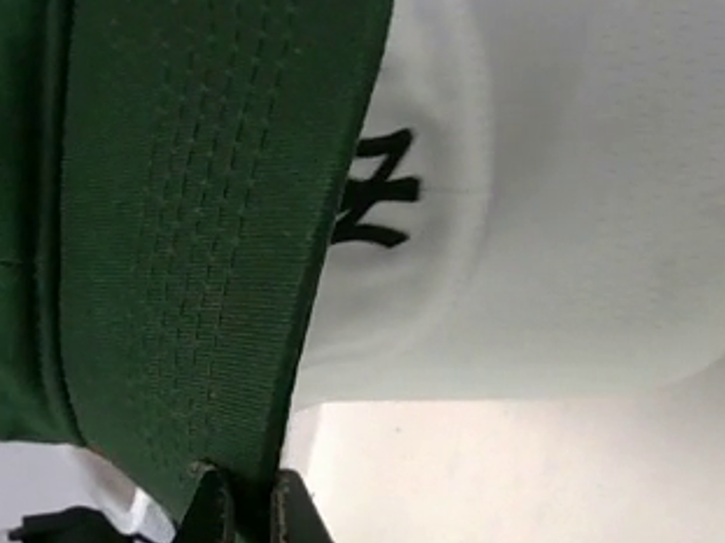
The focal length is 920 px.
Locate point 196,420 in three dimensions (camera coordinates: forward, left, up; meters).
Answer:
(0.152, 0.029, -0.025)

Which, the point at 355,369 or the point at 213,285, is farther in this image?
the point at 355,369

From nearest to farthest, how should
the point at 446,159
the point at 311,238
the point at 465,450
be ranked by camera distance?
the point at 311,238, the point at 446,159, the point at 465,450

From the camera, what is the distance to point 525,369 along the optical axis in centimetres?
27.7

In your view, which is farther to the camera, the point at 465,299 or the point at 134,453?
the point at 465,299

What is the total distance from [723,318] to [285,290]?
167 millimetres

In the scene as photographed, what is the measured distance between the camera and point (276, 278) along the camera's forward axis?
143 millimetres

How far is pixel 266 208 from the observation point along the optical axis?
0.14 meters

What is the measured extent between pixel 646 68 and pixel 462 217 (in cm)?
5.8

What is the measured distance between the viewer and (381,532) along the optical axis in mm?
481

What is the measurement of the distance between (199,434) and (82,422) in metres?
0.04

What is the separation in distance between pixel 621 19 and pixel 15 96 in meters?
0.16

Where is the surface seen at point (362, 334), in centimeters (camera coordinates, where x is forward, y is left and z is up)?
(25.4, 0.1, -1.7)

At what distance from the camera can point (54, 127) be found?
16.4 cm

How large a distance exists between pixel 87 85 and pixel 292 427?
1.450 ft

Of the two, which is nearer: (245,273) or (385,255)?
(245,273)

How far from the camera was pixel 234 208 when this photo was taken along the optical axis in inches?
5.81

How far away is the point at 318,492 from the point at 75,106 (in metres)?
0.42

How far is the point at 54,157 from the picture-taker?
165 millimetres

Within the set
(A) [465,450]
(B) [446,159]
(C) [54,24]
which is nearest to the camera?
(C) [54,24]

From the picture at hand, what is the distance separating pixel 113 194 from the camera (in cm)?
16.0

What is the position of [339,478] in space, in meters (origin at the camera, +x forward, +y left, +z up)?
(0.525, 0.016, -0.120)

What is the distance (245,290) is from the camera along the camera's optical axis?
146 millimetres
